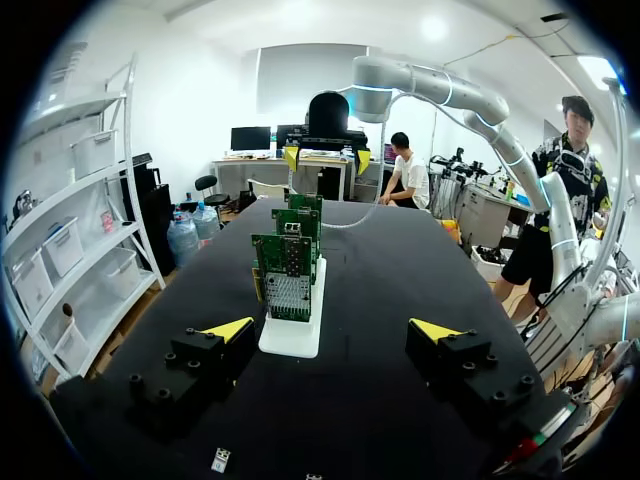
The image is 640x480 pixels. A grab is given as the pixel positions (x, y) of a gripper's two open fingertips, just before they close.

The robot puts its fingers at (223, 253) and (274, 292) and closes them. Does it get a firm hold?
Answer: No

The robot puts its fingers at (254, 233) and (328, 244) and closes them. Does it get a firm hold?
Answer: No

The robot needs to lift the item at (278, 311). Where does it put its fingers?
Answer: [[245, 250], [317, 252]]

